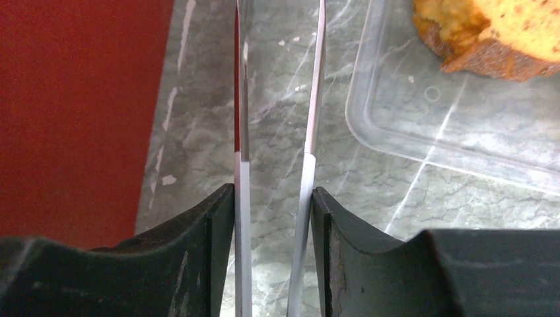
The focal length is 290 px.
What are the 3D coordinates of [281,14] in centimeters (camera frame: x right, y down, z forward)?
(-0.3, -10.3, 20.5)

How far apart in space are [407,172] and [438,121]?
4.1cm

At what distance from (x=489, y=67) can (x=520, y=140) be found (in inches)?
2.64

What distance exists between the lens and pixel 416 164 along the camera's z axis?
0.621ft

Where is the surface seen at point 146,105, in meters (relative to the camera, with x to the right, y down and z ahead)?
(-0.091, -0.033, 0.187)

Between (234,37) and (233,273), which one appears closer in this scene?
(233,273)

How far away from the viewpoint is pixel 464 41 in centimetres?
15.3

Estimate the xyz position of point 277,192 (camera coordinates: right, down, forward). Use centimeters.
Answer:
(-0.5, 2.3, 18.7)

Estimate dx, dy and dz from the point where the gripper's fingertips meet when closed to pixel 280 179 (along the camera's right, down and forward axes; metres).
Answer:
(0.003, -0.004, 0.039)

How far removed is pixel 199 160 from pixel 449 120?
6.71 inches

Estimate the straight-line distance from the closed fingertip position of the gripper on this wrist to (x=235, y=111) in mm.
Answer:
65

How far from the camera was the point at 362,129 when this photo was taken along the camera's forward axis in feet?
0.632

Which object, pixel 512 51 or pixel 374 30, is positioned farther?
pixel 374 30

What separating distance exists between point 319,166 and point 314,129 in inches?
0.97

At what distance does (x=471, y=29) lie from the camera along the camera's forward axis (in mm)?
156

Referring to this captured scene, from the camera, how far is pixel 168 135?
0.633 feet

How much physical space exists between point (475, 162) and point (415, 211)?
0.053m

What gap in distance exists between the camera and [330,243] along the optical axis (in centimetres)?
9.4

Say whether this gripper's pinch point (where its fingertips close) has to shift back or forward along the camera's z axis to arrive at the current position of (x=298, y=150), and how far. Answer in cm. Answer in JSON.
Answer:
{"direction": "forward", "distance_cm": 4.2}

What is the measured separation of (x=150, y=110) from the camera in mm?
191

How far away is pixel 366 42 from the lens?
7.93 inches

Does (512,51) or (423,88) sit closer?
(512,51)

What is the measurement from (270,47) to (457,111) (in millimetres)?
136

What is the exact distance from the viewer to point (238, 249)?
5.25 inches

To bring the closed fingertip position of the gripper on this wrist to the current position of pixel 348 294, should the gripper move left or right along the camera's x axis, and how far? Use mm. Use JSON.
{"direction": "right", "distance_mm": 21}
